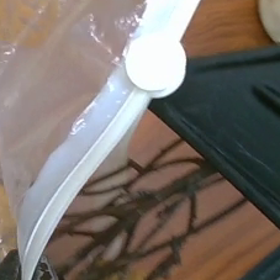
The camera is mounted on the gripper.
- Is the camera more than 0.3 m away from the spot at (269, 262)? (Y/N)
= Y
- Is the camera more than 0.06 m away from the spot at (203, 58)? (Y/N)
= Y
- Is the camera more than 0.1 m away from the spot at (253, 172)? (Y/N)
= Y
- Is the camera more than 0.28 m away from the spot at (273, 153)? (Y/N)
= N
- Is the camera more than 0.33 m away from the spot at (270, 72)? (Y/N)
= N
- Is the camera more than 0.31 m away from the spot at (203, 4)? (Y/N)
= Y
